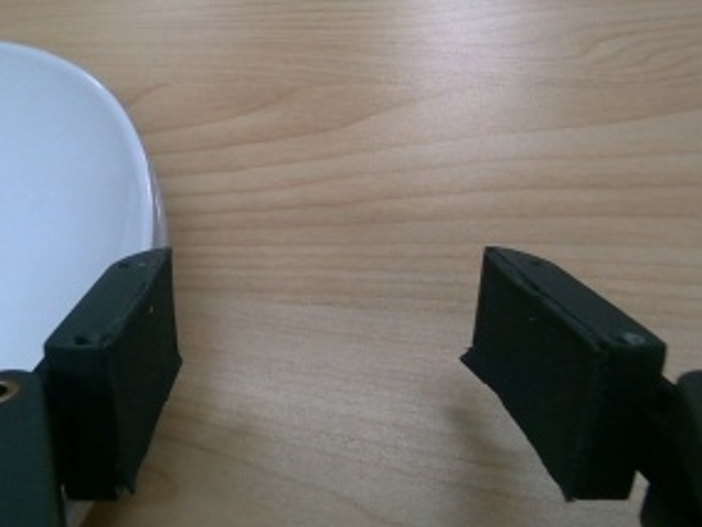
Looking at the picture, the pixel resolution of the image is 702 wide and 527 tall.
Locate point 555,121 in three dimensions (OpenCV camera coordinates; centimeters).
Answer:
(6.1, -4.3, 16.9)

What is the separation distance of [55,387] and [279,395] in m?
0.064

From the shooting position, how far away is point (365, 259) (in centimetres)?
14.4

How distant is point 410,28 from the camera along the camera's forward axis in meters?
0.200

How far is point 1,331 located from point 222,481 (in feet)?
0.222

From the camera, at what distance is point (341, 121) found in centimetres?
17.3

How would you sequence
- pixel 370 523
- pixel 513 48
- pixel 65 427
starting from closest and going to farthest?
pixel 65 427 → pixel 370 523 → pixel 513 48

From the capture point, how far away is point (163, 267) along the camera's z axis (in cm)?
8.7

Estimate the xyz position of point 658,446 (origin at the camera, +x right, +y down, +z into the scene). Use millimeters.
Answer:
(37, 22, 71)

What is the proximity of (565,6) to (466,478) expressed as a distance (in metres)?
0.171

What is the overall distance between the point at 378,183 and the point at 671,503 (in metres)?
0.108

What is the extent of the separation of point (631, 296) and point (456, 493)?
0.208 ft

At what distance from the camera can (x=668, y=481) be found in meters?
0.069

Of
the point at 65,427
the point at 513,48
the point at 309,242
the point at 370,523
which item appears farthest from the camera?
the point at 513,48

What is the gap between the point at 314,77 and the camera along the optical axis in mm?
187

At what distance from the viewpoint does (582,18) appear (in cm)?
19.7

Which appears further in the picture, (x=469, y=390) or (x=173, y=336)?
(x=469, y=390)

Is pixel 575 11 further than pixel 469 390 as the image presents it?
Yes

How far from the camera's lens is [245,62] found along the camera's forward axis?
194 millimetres

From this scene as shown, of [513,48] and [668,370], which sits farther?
[513,48]

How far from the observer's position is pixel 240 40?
202mm

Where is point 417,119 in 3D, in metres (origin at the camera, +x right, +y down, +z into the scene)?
(0.020, -0.046, 0.172)

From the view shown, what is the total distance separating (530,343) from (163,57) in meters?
0.178
